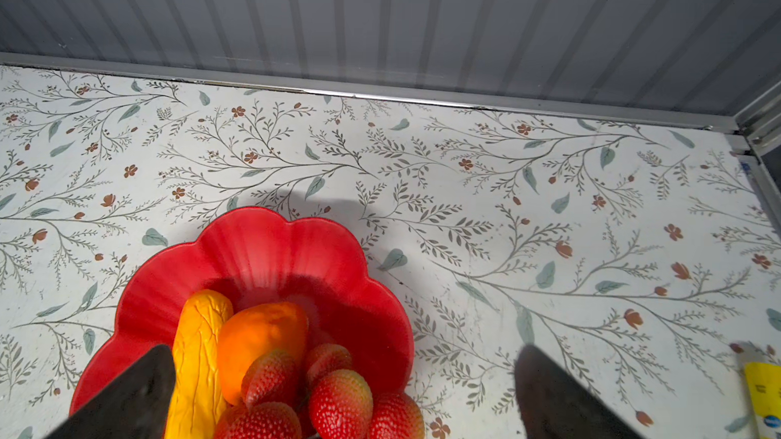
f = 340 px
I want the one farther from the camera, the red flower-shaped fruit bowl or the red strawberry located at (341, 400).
the red flower-shaped fruit bowl
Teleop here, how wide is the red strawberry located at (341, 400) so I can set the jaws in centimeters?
3.7 centimetres
